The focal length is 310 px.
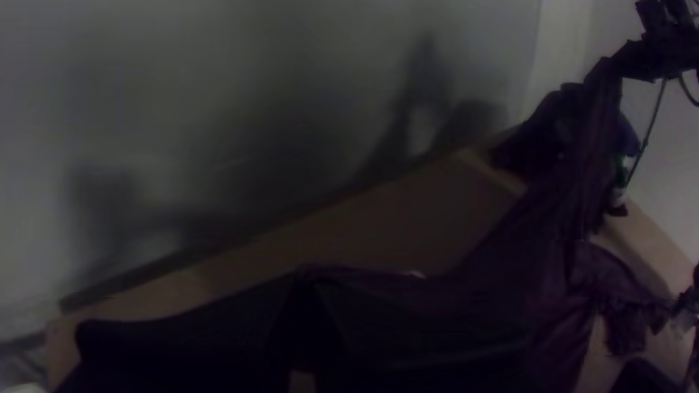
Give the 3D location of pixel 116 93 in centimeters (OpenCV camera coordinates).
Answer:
(-31.6, -14.7, 32.4)

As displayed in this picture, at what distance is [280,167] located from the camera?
0.570m

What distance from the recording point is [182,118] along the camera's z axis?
40.9 cm

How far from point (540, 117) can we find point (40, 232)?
977 mm

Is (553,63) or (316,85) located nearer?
(316,85)

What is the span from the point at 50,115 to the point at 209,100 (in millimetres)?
252

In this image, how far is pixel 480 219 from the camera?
0.516 metres

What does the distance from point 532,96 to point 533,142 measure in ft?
2.369

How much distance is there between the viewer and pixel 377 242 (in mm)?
470

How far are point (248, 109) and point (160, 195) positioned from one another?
20.7 cm

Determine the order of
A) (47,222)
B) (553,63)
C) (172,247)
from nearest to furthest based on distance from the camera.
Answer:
1. (47,222)
2. (172,247)
3. (553,63)

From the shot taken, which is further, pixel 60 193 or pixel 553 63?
pixel 553 63

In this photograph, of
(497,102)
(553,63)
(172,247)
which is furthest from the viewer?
(553,63)

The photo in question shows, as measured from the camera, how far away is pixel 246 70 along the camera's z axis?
0.431 meters

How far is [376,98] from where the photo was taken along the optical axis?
617 millimetres

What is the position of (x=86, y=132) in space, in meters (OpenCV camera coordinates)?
(-0.368, -0.095, 0.319)

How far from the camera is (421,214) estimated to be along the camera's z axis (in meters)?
0.520

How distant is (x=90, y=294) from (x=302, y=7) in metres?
0.668

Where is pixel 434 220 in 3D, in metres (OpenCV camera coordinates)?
(0.144, 0.040, 0.510)

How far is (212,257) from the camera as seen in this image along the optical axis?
1.403 ft

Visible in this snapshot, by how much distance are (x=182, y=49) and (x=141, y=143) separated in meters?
0.155

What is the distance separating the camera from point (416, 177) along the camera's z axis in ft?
1.978

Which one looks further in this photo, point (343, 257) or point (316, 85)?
point (316, 85)
